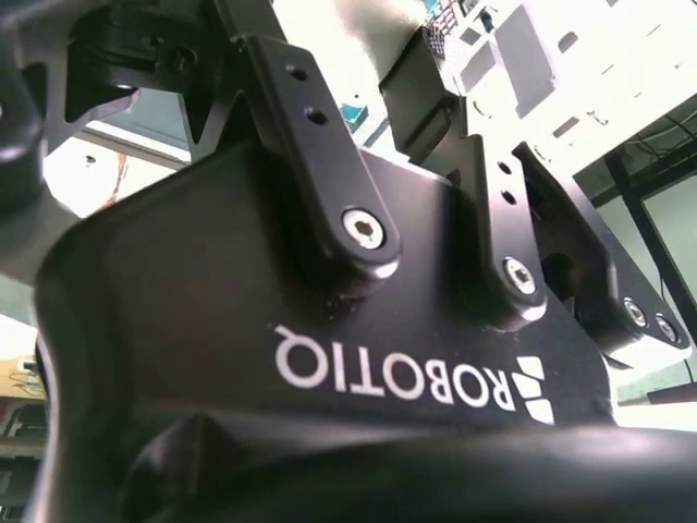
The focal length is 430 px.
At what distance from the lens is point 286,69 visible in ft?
0.30

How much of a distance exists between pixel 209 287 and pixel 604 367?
3.44 inches

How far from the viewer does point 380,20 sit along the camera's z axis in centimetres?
14.3

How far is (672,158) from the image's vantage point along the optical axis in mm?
1650

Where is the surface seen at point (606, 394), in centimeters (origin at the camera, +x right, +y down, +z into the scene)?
(5.6, 2.9, 9.1)

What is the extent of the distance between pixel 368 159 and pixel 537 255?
0.143 feet

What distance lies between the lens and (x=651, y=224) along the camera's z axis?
1.65 metres

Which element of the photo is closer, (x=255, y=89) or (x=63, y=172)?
(x=255, y=89)

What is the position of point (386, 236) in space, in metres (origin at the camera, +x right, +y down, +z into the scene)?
(0.007, -0.004, 0.076)

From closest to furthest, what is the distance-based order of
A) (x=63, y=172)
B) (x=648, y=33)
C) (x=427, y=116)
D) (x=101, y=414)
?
1. (x=101, y=414)
2. (x=427, y=116)
3. (x=648, y=33)
4. (x=63, y=172)

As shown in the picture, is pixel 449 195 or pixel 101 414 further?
pixel 449 195

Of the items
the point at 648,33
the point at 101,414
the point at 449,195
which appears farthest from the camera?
the point at 648,33

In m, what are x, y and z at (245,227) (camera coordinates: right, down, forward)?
(-0.017, -0.006, 0.074)

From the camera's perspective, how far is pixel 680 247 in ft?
5.35

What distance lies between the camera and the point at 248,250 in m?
0.07

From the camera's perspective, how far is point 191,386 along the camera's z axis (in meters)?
0.06

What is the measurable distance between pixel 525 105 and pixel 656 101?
20.4 centimetres

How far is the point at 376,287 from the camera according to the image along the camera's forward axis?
0.07 metres

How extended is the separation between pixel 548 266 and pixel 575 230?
0.042 ft

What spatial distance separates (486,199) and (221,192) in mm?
59

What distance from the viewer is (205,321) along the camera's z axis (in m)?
0.06

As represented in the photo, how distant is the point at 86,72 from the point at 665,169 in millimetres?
2016

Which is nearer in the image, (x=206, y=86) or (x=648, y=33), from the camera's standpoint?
(x=206, y=86)
